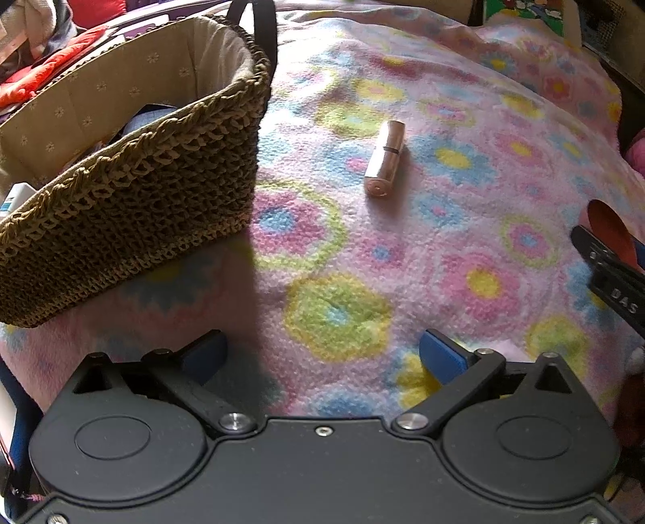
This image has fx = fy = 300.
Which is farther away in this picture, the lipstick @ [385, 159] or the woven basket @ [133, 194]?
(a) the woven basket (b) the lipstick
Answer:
b
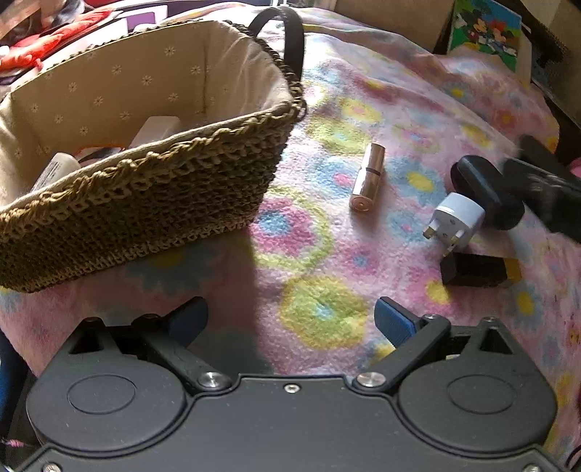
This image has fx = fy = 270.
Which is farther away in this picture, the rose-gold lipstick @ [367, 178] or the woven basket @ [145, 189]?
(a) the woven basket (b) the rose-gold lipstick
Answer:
b
